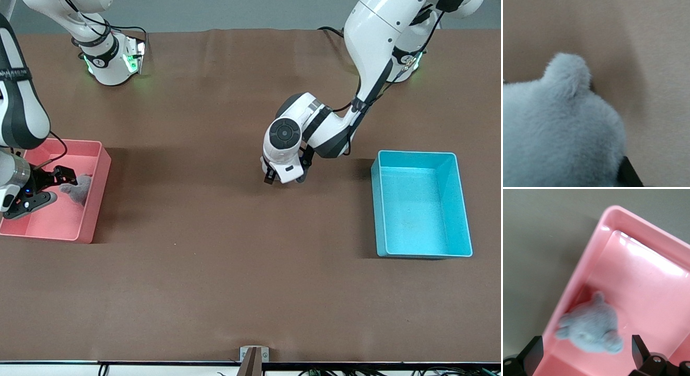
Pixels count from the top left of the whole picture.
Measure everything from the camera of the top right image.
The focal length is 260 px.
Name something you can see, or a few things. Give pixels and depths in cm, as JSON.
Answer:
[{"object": "grey plush toy", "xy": [545, 137], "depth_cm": 12.2}]

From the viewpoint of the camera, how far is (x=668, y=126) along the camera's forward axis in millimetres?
175

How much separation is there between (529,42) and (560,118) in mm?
65

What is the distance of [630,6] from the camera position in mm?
153

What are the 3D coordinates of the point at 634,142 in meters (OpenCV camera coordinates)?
(0.025, 0.032, 0.180)

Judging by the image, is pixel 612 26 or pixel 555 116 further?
pixel 612 26

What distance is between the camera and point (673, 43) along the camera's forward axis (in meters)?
0.159

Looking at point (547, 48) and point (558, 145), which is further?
point (547, 48)

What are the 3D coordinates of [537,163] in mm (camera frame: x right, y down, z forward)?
(-27, 32, 119)

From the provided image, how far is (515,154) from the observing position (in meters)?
0.119

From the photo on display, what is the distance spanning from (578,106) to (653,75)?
0.192ft

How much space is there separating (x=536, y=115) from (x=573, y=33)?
6.2 cm

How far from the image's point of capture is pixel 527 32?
0.531ft

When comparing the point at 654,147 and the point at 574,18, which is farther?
the point at 654,147

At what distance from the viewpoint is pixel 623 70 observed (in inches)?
6.51

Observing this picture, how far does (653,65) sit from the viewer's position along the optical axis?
0.163 metres

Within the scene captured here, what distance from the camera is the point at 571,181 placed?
121mm

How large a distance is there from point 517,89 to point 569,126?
3.3cm
